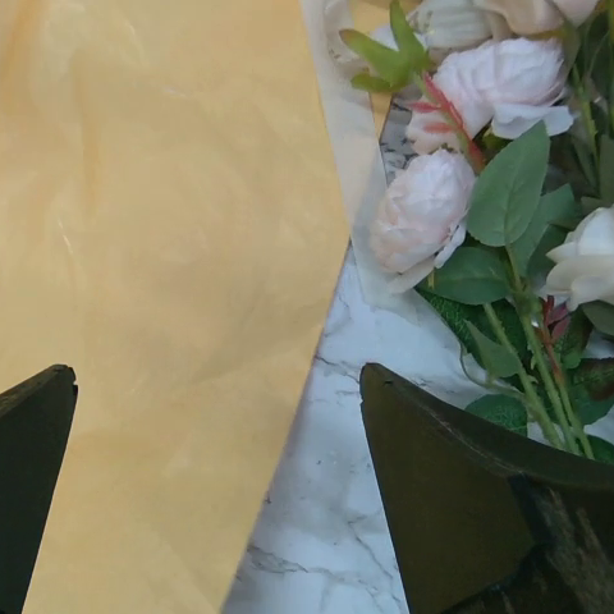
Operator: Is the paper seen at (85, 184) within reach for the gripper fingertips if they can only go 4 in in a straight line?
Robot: no
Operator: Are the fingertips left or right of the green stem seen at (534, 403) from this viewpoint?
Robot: left
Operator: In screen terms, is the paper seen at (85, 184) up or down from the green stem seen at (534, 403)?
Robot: up
